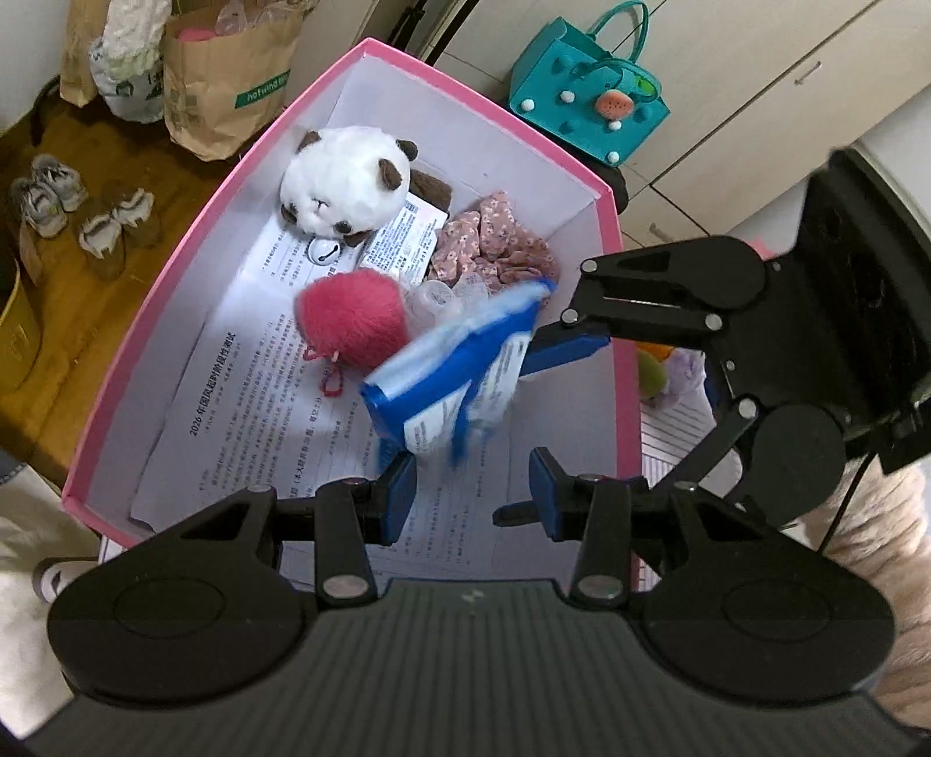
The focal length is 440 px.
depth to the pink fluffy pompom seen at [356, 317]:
217 mm.
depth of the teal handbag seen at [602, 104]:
680 mm.
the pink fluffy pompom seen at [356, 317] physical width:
56 mm.
